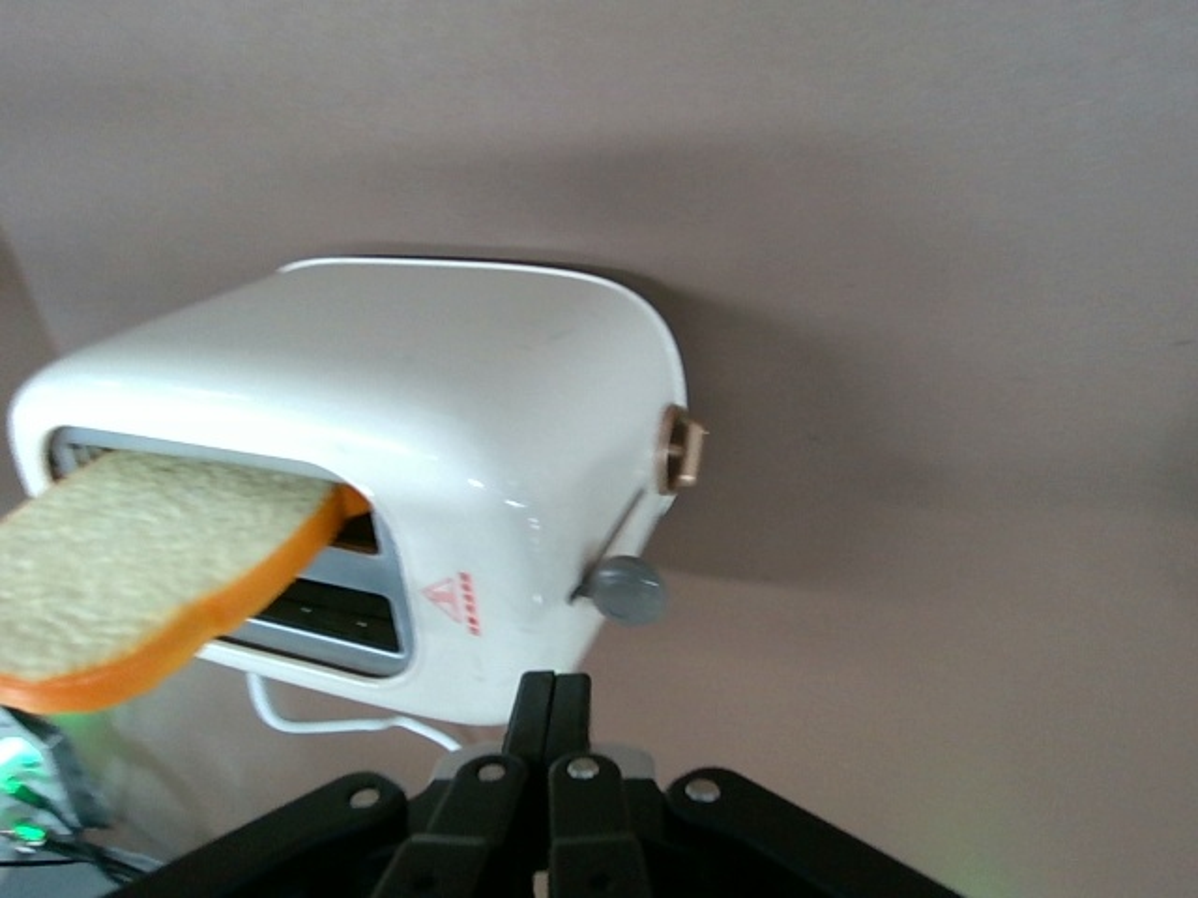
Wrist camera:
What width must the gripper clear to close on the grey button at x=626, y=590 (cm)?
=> 2.4cm
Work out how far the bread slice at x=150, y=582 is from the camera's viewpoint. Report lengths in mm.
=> 217mm
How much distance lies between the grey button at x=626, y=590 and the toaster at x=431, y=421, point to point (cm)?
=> 7.9cm
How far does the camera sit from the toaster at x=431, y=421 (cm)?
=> 20.8cm
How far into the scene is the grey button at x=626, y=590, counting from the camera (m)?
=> 0.225m
